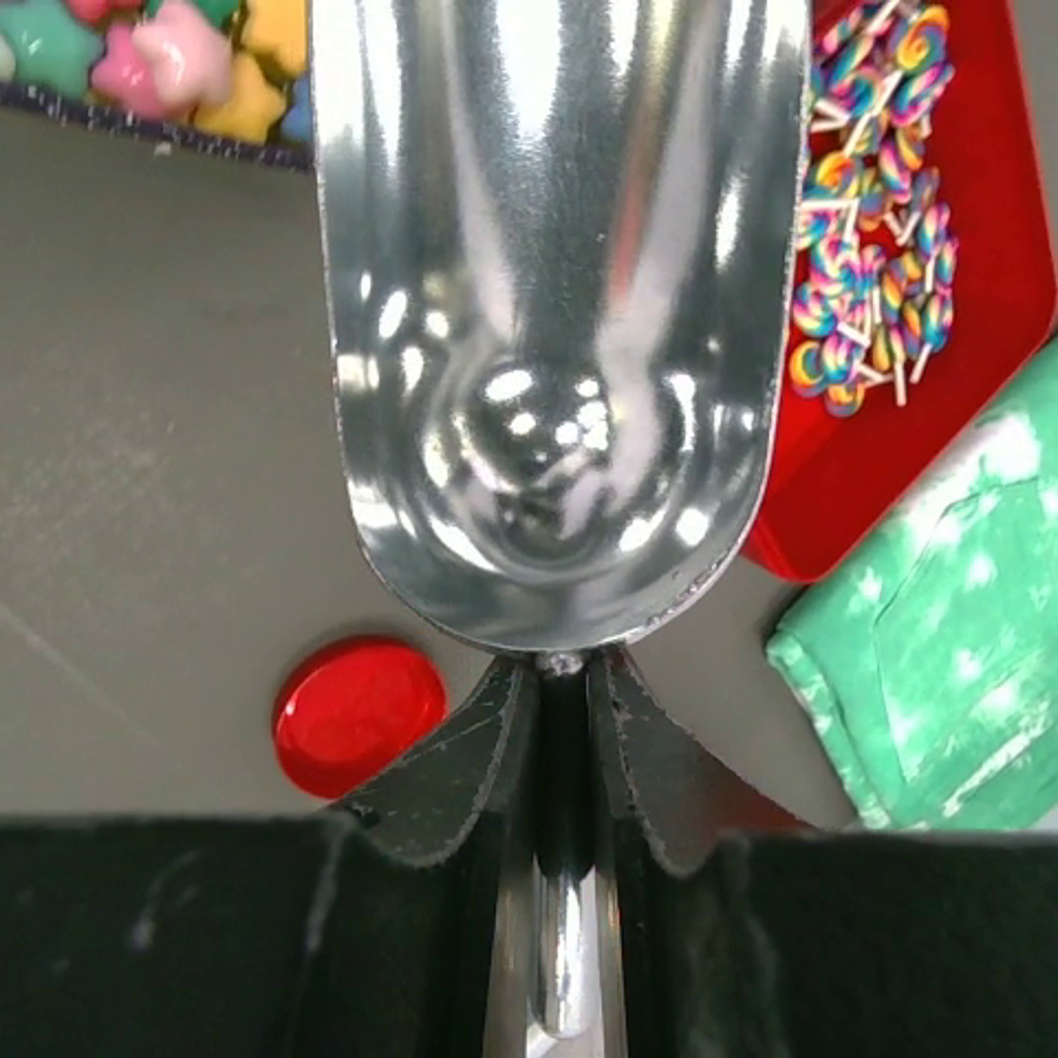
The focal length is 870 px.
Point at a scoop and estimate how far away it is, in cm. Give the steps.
Pixel: (558, 331)
Endpoints: (331, 327), (783, 327)
Apparent span = 783 - 331 = 452 px
Actual span ~ 5.9 cm
Depth = focal length * actual span / apparent span = 870 * 5.9 / 452 = 11.4 cm
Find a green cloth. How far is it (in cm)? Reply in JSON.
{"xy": [966, 640], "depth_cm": 50.2}
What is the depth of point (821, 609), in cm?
42.8
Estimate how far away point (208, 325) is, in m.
0.26
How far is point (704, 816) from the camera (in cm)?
7.5
